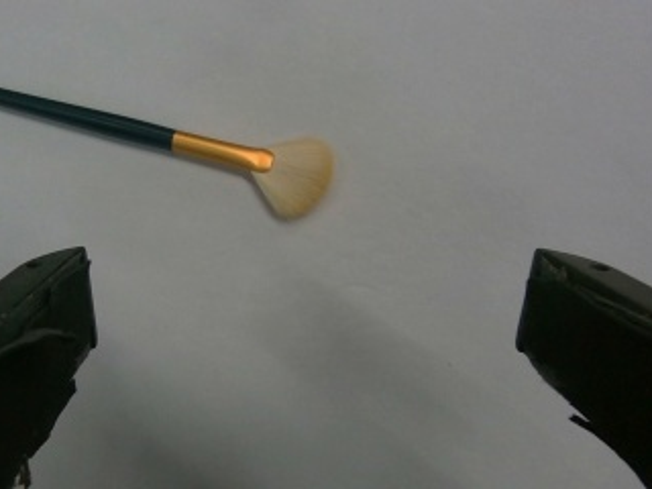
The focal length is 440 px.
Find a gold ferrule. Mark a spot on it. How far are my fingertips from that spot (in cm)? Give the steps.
Where the fingertips would meet: at (297, 270), depth ≈ 11.2 cm
Gold ferrule: at (204, 147), depth ≈ 15.3 cm
Ahead = object depth - fingertip depth = 15.3 - 11.2 = 4.1 cm
Right of the fingertips ≈ -2.9 cm
Down from the fingertips ≈ -4.0 cm
Straight-line distance = √(ahead² + right² + down²) = √(4.1² + (-2.9)² + (-4.0)²) = 6.4 cm
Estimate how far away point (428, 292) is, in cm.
14.7
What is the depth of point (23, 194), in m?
0.16
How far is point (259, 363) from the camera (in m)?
0.14
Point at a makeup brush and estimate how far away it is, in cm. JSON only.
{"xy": [290, 166], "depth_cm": 15.1}
